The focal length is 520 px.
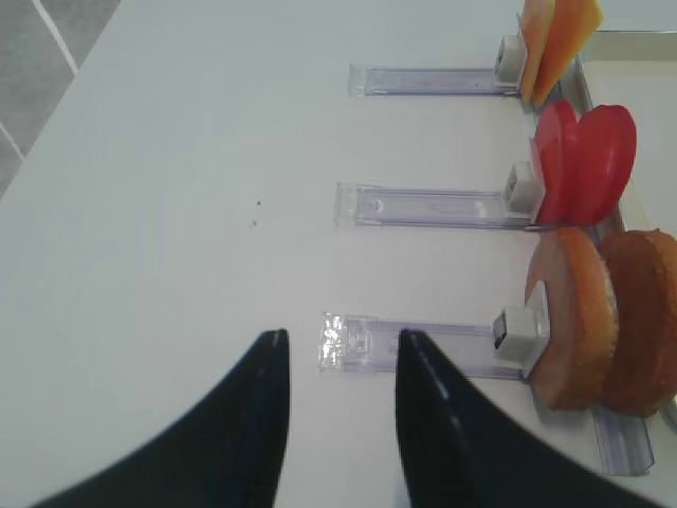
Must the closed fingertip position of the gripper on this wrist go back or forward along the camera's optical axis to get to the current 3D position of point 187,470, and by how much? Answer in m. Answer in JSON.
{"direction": "back", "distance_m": 0.056}

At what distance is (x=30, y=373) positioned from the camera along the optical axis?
1.102 feet

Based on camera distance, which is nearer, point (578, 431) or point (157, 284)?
point (578, 431)

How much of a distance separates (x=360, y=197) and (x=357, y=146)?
57mm

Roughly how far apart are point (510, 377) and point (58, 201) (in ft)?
1.194

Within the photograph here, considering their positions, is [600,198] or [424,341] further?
[600,198]

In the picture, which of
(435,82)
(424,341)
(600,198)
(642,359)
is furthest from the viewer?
(435,82)

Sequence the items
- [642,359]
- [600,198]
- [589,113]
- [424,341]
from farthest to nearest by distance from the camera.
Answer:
1. [589,113]
2. [600,198]
3. [642,359]
4. [424,341]

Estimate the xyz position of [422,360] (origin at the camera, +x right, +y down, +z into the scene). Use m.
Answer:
(0.016, 0.025, 0.099)

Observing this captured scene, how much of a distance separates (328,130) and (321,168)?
0.149 ft

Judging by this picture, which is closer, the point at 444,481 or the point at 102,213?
the point at 444,481

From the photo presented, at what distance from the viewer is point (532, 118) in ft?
1.467

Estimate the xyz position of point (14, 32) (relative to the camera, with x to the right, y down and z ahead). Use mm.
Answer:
(-361, -220, 579)

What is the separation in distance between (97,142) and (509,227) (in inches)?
13.99

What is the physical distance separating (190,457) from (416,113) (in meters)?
0.423

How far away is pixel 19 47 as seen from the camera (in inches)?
22.07

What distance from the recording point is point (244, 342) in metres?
0.341

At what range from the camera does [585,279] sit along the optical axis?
243 millimetres

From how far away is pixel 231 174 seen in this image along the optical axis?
43.1cm

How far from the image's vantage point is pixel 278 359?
0.334 ft

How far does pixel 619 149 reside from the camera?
0.316 m

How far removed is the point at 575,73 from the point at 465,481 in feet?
1.555

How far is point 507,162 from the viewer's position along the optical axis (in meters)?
0.420

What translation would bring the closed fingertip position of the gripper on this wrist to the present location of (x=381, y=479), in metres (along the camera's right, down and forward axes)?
(0.022, 0.110, 0.168)

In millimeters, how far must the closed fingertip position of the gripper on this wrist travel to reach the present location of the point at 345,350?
217

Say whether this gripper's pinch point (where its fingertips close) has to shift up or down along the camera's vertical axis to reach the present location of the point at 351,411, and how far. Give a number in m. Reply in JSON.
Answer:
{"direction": "down", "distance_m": 0.080}

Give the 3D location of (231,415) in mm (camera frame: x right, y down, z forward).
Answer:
(-17, 29, 81)
